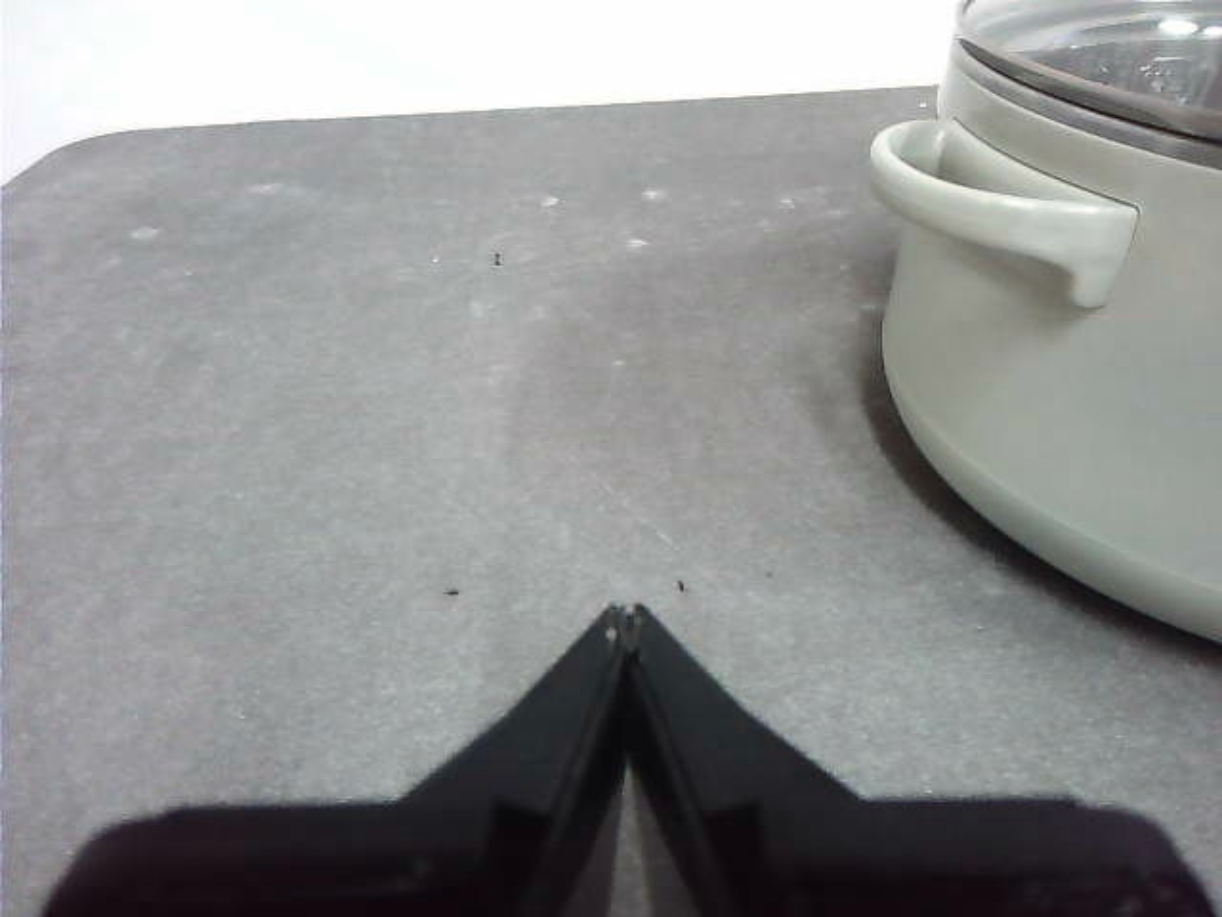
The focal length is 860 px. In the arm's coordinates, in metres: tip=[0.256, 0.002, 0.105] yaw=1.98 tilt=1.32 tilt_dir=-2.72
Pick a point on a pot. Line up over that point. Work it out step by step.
Pot: pixel (1070, 365)
Going straight down, the gripper lands: below the picture
Gap right in the picture ≈ 0.110 m
Gap up in the picture ≈ 0.097 m
Picture right, in the arm's axes = (cos(yaw), sin(yaw)) = (cos(1.98), sin(1.98)) = (-0.398, 0.917)
Picture up, in the arm's axes = (-sin(yaw), cos(yaw)) = (-0.917, -0.398)
Move = gap right · picture right + gap up · picture up = 0.110 · (-0.398, 0.917) + 0.097 · (-0.917, -0.398) = (-0.133, 0.062) m
New position = tip + move = (0.256, 0.002) + (-0.133, 0.062) = (0.123, 0.064) m
Length of the move = √((-0.133)² + 0.062²) = 0.147 m
Lined up before moving (within 0.02 m)? 0.147 ≥ 0.02, so no
